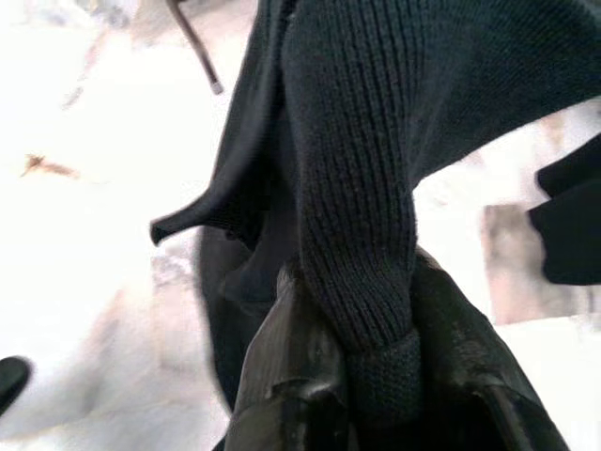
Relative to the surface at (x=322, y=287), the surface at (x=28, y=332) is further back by fifty-eight centimetres.
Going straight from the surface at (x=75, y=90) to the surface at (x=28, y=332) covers fifty-two centimetres.
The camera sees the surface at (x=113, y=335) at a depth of sixty-seven centimetres.
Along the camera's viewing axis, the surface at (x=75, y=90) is eighty-four centimetres out.
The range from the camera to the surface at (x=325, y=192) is six centimetres.
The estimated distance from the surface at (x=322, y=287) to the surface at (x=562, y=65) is seven centimetres.
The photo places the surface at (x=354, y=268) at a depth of six centimetres.
